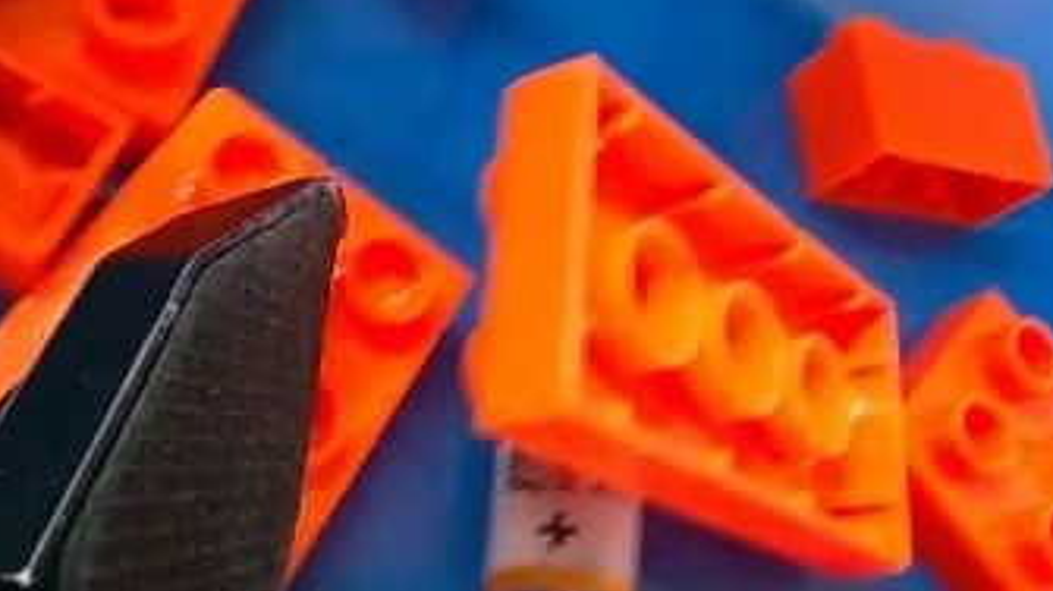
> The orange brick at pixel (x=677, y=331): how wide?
Close to 1.4 inches.
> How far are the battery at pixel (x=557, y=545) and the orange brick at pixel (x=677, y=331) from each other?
I get 1.0 inches.
